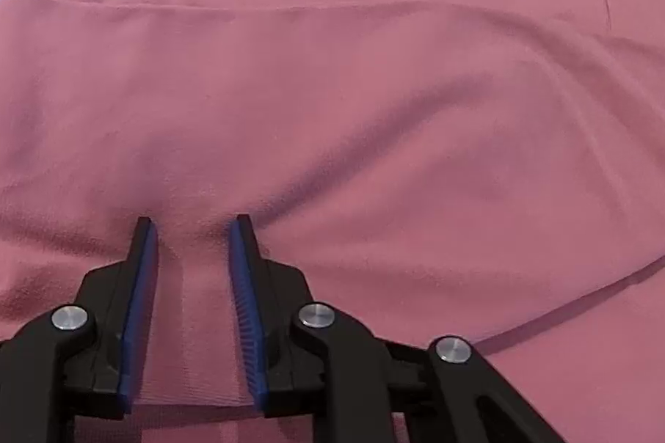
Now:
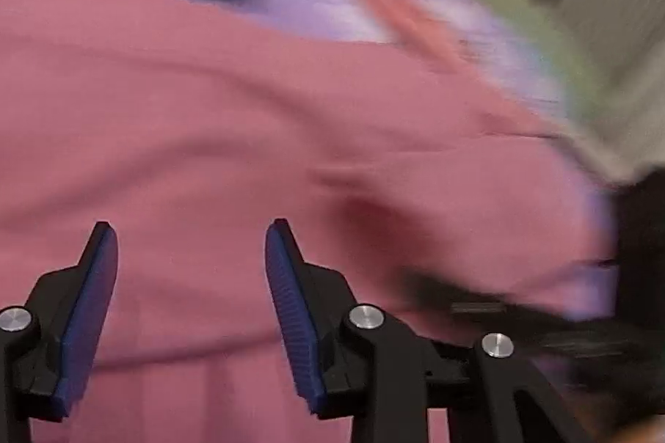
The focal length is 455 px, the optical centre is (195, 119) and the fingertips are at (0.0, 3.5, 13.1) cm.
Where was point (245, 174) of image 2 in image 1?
[498, 120]
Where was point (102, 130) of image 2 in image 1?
[313, 97]
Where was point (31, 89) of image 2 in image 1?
[214, 65]
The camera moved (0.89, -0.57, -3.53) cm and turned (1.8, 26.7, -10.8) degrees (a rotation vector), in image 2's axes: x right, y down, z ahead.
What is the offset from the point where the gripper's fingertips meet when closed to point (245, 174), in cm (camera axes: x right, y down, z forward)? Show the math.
Same point in image 1: (498, 120)
Lens distortion: too large to triangulate
Depth ≈ 18.8 cm
Right of the camera = (x - centre x) × depth / focal length = (245 - 195) × 18.8 / 455 = 2.1 cm
Down from the camera = (y - centre y) × depth / focal length = (174 - 119) × 18.8 / 455 = 2.3 cm
From the fingertips = (right, down, depth) - fingertips = (2.1, 2.3, 18.8) - (0.0, 3.5, 13.1) = (2.1, -1.2, 5.7) cm
Would closing now pinch that exact spot? no
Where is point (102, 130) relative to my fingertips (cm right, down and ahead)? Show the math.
Same point in image 1: (313, 97)
Lens distortion: small
Corrected for the turn = (313, 97) rotated by (-1.8, -26.7, 10.8) degrees = (99, 114)
Shift in y = 114 - 130 = -16 px
Pixels from centre = 114 - 119 = -5 px
Depth = (focal length × move down - pixels from centre × move ahead) / shift = (455 × (-0.57) - (-5) × (-3.53)) / (-16) = (-259.35 - 17.65) / (-16) = -277 / (-16) = 17.3 cm
Right of the camera = (x - centre x) × depth / focal length = (102 - 195) × 17.3 / 455 = -3.5 cm
Down from the camera = (y - centre y) × depth / focal length = (130 - 119) × 17.3 / 455 = 0.4 cm
From the fingertips = (right, down, depth) - fingertips = (-3.5, 0.4, 17.3) - (0.0, 3.5, 13.1) = (-3.5, -3.1, 4.2) cm
Would closing now pinch that exact spot? no
